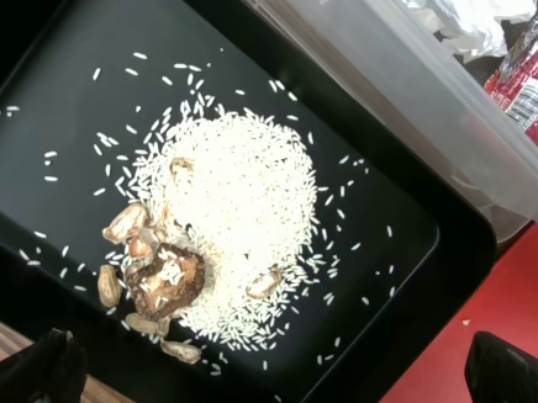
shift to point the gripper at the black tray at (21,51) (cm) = 12.8 to the left, 5.7 up
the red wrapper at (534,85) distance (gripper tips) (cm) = 21.9
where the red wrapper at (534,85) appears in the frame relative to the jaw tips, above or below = above
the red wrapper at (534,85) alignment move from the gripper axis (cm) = 14.5 to the right, 3.8 up
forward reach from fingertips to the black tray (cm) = 14.5
